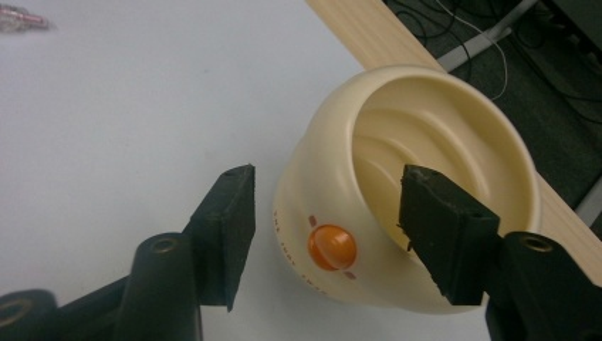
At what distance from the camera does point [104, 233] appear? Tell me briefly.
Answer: Around 16.6 cm.
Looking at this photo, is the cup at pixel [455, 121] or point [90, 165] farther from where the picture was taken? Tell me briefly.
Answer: Point [90, 165] is deeper.
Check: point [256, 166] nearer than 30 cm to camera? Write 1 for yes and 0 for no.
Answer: 1
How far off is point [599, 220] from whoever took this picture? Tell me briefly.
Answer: That's 113.0 cm.
